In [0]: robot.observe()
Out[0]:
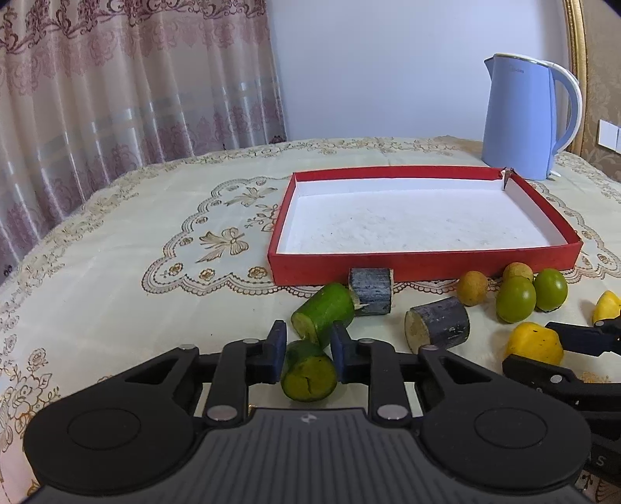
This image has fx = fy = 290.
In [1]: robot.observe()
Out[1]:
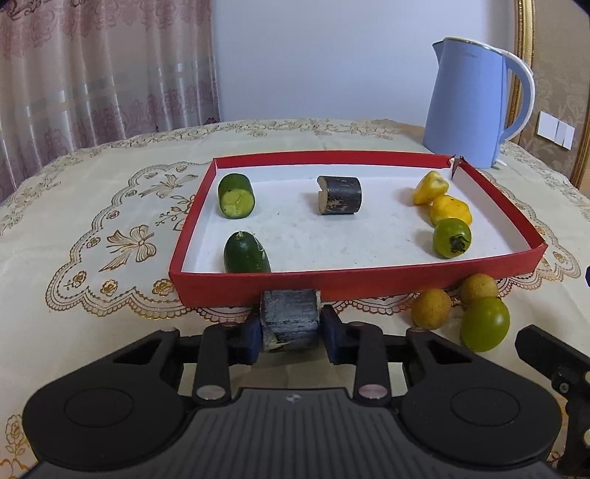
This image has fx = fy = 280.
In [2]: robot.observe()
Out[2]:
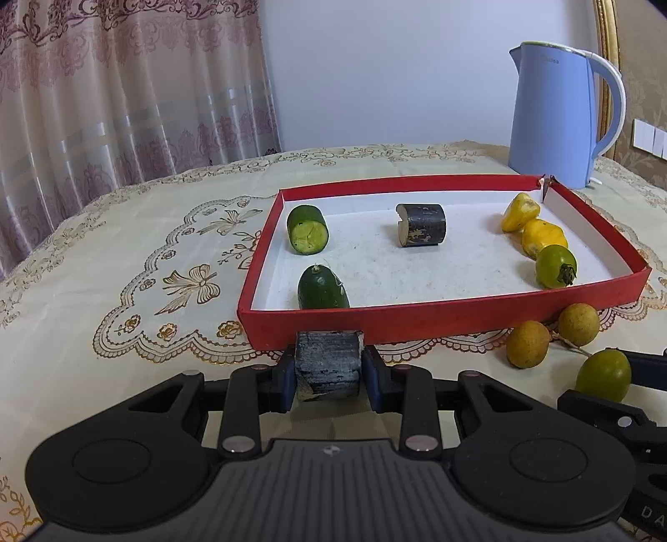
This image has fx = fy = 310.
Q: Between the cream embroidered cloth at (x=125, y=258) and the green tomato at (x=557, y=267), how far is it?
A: Roughly 42.0 cm.
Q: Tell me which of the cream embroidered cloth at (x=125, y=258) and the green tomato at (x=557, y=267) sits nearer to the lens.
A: The green tomato.
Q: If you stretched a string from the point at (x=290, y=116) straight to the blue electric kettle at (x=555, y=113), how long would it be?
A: Roughly 109.2 cm.
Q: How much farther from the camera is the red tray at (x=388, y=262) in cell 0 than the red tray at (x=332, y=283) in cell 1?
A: 5.6 cm.
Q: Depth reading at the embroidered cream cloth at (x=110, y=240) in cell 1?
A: Roughly 23.3 cm.
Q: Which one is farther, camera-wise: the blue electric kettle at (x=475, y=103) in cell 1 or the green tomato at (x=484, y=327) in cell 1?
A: The blue electric kettle.
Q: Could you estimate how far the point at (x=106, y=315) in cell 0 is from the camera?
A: Roughly 23.3 cm.
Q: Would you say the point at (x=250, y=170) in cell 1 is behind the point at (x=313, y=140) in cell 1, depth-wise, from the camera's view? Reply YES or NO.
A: NO.
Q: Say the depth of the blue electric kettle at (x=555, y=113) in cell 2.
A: Roughly 32.3 cm.
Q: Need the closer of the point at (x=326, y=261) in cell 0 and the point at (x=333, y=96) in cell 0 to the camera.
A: The point at (x=326, y=261) in cell 0.
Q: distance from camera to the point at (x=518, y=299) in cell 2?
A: Roughly 15.4 cm.
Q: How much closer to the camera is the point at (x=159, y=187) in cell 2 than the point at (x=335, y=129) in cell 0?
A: 72.7 cm.
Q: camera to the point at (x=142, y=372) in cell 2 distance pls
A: Roughly 17.3 cm.
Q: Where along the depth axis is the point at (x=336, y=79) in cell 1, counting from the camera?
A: Roughly 100.7 cm.
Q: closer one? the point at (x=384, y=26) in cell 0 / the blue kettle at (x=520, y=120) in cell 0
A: The blue kettle at (x=520, y=120) in cell 0.
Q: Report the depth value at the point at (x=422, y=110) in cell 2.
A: Roughly 102.6 cm.
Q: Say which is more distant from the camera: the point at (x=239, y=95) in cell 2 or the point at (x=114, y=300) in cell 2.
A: The point at (x=239, y=95) in cell 2.
